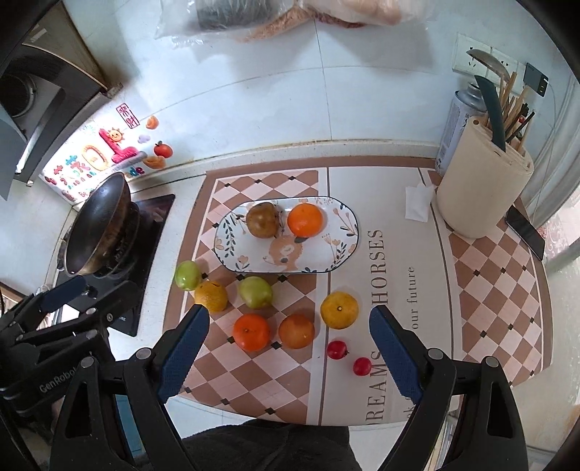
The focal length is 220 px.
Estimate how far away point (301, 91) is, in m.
0.364
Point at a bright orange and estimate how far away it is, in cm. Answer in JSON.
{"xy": [305, 220], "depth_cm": 37.9}
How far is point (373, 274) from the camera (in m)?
0.367
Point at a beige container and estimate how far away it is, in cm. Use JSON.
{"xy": [470, 196], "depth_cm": 28.5}
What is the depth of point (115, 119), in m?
0.377
